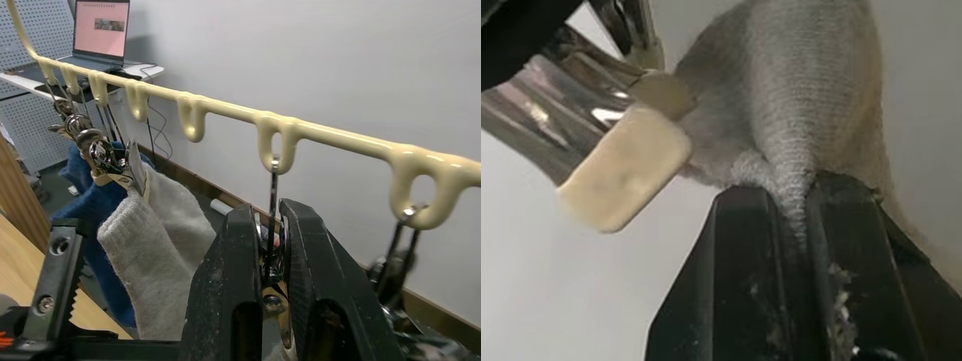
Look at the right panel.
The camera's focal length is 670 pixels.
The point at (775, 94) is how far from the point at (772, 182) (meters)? 0.015 m.
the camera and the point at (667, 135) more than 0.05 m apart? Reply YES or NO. YES.
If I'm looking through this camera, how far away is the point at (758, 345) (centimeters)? 6.4 cm.
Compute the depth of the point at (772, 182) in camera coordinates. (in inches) 3.8 in.
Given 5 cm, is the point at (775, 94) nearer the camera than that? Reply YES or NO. NO.
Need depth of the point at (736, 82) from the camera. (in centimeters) 10.8 cm.
